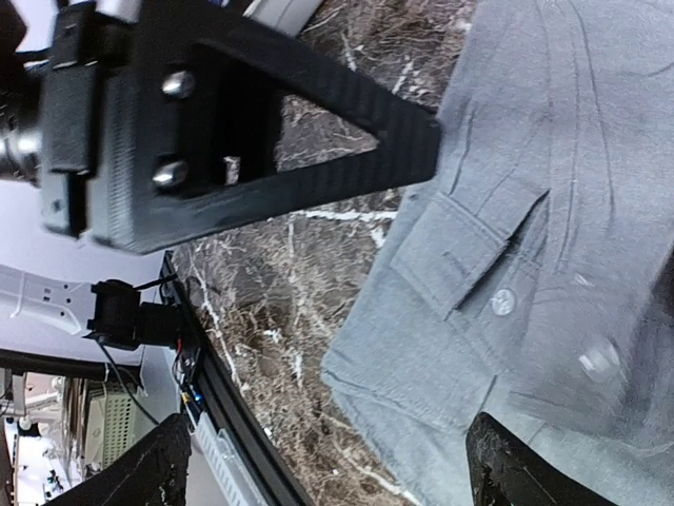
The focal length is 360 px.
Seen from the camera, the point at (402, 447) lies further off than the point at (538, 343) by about 43mm.
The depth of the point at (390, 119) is 79mm.
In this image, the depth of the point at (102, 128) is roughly 71mm.
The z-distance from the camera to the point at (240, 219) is 81mm.
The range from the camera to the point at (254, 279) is 361mm.
